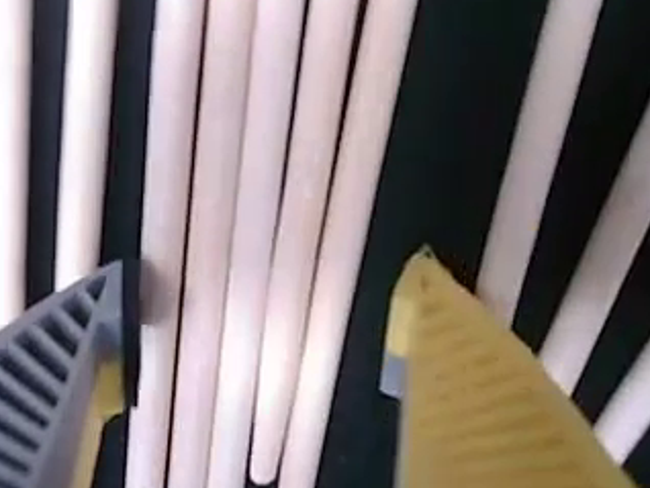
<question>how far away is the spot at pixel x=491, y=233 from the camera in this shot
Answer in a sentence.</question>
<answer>I'd estimate 129 mm.</answer>
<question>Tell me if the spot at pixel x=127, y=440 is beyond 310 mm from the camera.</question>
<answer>No.</answer>
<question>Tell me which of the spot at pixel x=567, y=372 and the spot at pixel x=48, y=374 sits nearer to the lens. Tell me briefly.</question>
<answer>Closer: the spot at pixel x=48, y=374</answer>
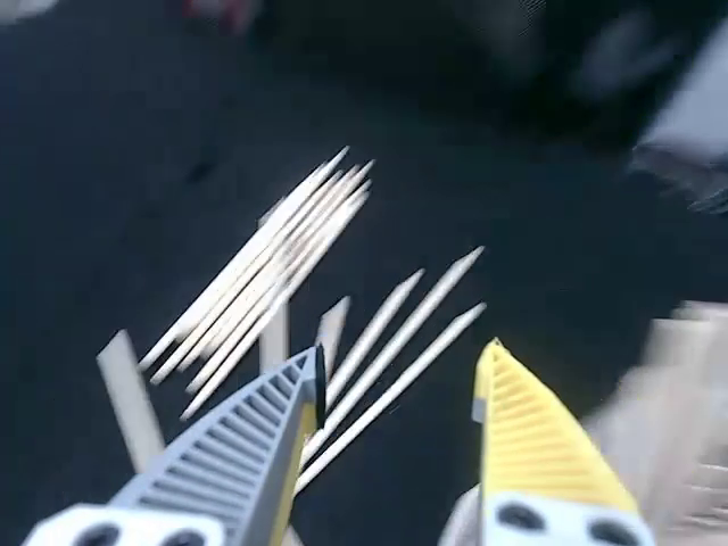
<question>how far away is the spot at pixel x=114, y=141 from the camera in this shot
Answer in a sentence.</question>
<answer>I'd estimate 382 mm.</answer>
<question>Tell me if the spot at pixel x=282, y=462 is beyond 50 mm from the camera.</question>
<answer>Yes.</answer>
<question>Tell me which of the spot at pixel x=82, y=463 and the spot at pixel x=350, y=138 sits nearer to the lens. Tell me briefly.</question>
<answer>Closer: the spot at pixel x=82, y=463</answer>
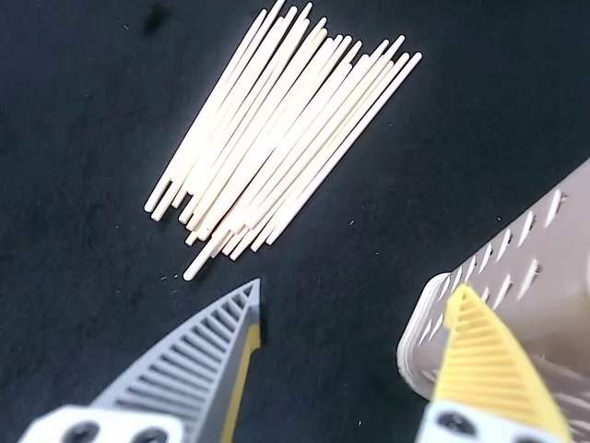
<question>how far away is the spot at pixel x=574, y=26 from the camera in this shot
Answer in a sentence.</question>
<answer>I'd estimate 324 mm.</answer>
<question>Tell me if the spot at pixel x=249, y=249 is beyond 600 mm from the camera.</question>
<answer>No.</answer>
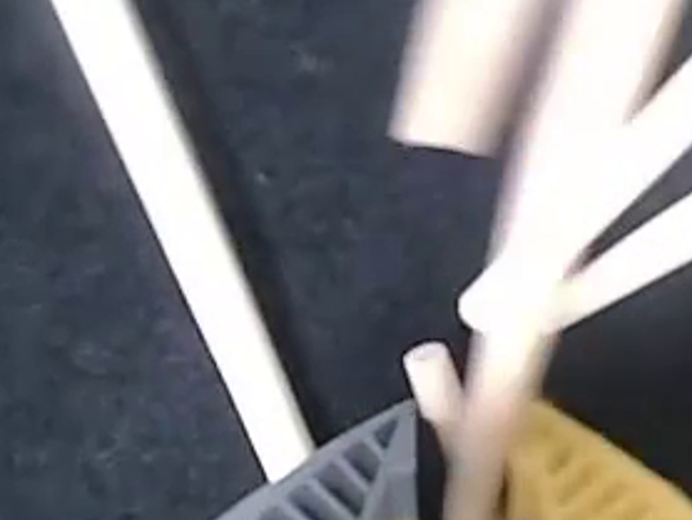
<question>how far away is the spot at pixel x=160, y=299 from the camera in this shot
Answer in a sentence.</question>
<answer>I'd estimate 126 mm.</answer>
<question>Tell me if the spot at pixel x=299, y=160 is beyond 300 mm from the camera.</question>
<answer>No.</answer>
